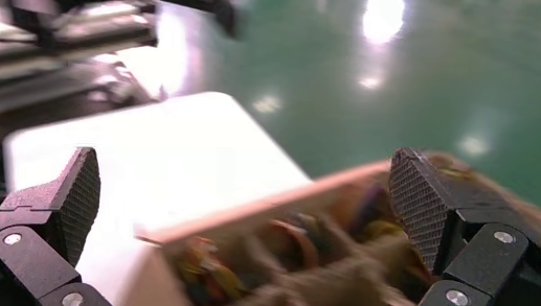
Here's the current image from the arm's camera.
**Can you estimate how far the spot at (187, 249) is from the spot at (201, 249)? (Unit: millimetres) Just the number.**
17

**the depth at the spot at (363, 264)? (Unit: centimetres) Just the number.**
47.5

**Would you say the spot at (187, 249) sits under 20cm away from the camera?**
No.

